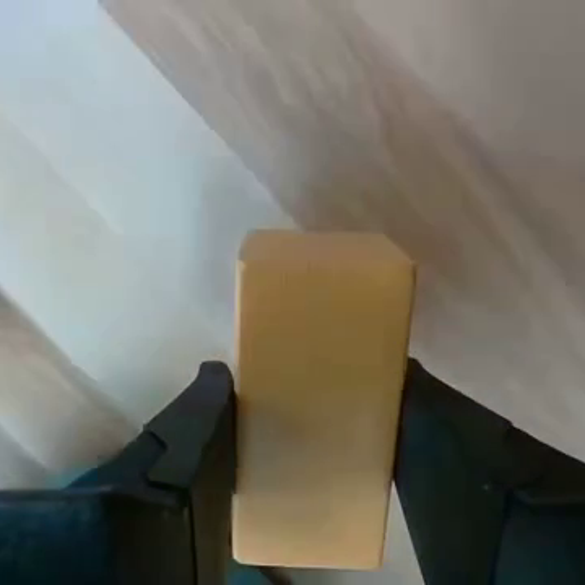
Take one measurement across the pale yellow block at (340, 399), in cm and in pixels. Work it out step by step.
Real size ≈ 2.7 cm
Edges: (239, 397), (398, 401)
Size in the image = sqrt((398 - 239)^2 + (401 - 397)^2) = 159 px
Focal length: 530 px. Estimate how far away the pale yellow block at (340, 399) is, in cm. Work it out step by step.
Depth = focal length * real size / size in the image = 530 * 2.7 / 159 = 9.0 cm
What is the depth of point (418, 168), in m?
0.137
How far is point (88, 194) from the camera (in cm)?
15.6
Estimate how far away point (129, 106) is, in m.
0.146
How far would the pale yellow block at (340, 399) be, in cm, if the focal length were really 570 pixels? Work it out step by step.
Depth = focal length * real size / size in the image = 570 * 2.7 / 159 = 9.7 cm
